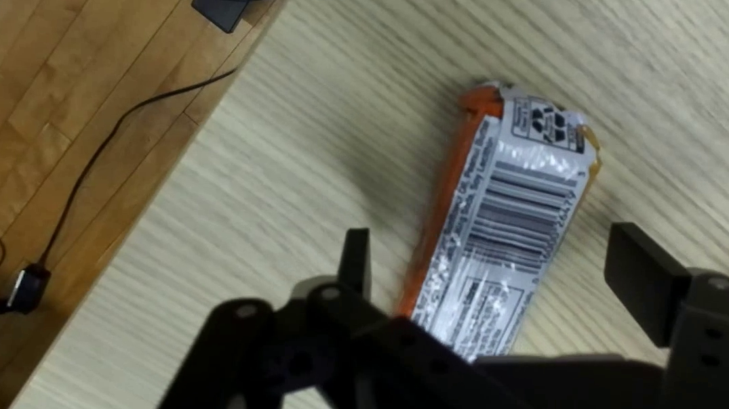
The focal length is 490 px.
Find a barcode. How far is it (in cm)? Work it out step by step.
Location: (530, 198)
Endpoints: (504, 266), (539, 171)
Apparent span = sqrt((539 - 504)^2 + (266 - 171)^2) = 101 px
Actual span ≈ 3.1 cm
Depth = focal length * actual span / apparent span = 490 * 3.1 / 101 = 15.0 cm
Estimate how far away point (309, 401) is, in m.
0.209
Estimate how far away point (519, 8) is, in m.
0.149
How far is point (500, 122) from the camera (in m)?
0.137
